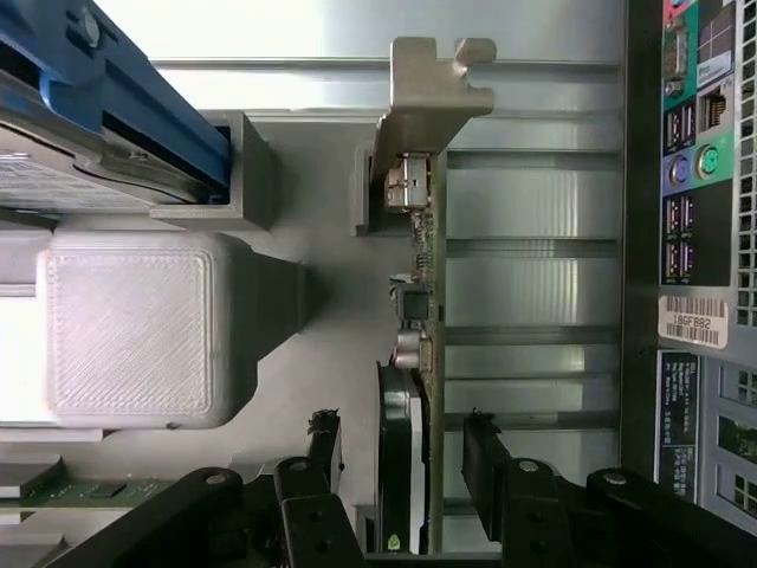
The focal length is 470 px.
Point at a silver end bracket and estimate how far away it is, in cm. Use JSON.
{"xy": [414, 107], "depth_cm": 8.4}
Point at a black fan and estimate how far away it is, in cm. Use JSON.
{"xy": [399, 463], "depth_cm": 13.0}
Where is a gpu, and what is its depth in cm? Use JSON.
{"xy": [422, 265], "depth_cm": 13.6}
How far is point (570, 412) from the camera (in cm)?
21.1
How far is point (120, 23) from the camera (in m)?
0.205
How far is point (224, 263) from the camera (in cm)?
6.6
